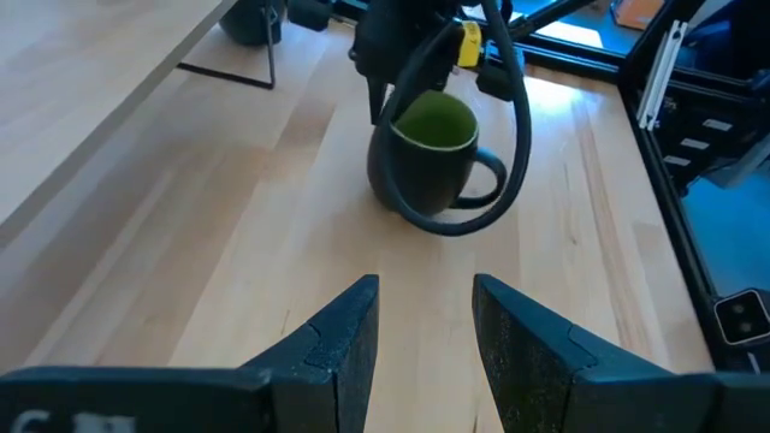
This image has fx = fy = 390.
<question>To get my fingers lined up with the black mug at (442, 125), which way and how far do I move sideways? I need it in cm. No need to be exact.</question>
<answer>Right: 4 centimetres</answer>
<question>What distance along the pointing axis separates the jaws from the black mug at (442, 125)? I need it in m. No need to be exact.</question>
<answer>~0.28 metres</answer>
